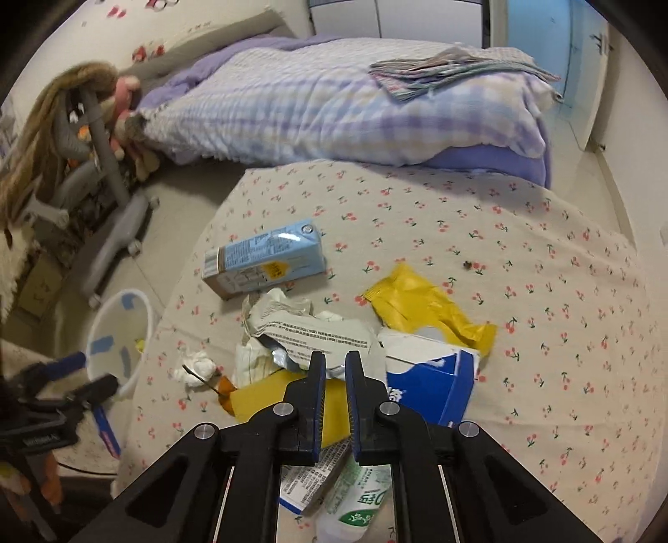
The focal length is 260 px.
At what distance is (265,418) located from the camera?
72 millimetres

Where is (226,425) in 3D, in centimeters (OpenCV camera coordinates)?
(-10.1, 12.0, 19.9)

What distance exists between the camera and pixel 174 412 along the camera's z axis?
21.0 cm

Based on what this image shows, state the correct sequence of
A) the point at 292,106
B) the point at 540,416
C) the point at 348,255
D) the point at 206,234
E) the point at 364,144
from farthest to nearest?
the point at 292,106 → the point at 206,234 → the point at 364,144 → the point at 348,255 → the point at 540,416

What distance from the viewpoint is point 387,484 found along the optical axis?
13.8 cm

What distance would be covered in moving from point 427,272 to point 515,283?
101mm

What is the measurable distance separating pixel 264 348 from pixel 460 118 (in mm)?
309

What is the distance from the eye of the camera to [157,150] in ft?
3.42

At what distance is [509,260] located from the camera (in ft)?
0.78

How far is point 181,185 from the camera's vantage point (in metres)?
1.06

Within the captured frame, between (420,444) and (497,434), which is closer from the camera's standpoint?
(420,444)

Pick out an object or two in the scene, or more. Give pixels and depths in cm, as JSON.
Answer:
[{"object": "green-white packet", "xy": [359, 497], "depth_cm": 13.1}, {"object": "yellow wrapper", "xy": [426, 309], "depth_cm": 21.2}, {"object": "blue tissue box", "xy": [434, 384], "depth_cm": 15.7}]

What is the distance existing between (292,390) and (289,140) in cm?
48.1

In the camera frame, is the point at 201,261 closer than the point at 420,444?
No

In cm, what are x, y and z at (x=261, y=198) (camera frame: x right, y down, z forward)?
(-11.0, -14.1, 35.1)

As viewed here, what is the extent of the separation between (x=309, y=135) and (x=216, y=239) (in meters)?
0.24

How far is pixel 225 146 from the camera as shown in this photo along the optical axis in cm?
56.4

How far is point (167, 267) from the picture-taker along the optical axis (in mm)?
771
